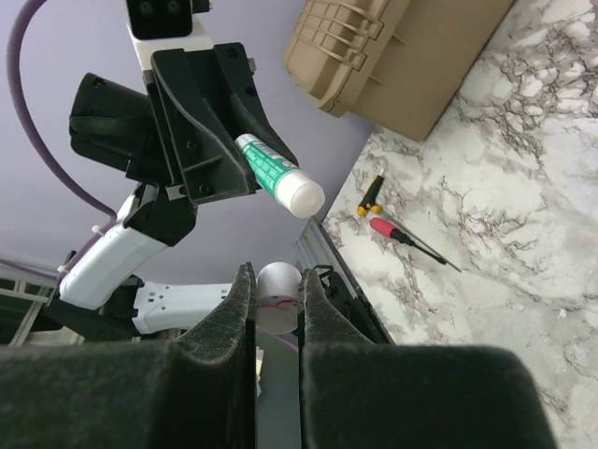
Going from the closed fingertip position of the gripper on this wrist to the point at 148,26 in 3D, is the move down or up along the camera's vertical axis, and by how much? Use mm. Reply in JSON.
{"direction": "up", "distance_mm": 154}

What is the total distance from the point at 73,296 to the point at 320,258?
1.468 feet

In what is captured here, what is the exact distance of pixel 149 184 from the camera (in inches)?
14.58

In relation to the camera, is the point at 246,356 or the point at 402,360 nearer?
the point at 402,360

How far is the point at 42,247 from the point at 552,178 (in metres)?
0.856

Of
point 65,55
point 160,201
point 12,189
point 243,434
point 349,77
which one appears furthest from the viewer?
point 12,189

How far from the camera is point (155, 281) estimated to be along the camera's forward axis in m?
0.847

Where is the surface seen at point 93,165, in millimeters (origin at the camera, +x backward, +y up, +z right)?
(-673, 115, -385)

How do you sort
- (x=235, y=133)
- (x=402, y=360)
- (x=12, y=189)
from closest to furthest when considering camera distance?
(x=402, y=360) → (x=235, y=133) → (x=12, y=189)

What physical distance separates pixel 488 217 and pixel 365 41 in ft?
0.843

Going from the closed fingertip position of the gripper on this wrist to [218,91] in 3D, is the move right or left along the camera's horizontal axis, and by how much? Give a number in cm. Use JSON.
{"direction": "left", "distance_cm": 5.0}

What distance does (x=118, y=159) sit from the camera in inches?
12.86

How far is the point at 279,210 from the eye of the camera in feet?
2.716

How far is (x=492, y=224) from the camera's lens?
1.389ft

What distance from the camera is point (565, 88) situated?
1.288ft

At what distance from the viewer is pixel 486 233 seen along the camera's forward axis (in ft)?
1.403

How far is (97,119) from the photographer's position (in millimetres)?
294

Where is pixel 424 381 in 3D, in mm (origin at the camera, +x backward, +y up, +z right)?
(-32, -13, 11)

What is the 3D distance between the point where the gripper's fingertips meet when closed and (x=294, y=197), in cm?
3.4

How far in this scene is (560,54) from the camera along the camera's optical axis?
1.344 feet

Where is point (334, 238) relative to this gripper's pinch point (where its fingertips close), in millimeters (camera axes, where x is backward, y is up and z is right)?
(-584, -4, 72)

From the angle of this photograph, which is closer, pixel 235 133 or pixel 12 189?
pixel 235 133

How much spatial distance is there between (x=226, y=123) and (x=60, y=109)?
1.790ft

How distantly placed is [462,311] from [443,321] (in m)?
0.030

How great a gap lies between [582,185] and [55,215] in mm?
826

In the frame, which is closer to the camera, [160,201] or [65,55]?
[160,201]

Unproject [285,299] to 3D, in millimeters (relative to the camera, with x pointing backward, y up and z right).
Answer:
(-134, -26, -6)
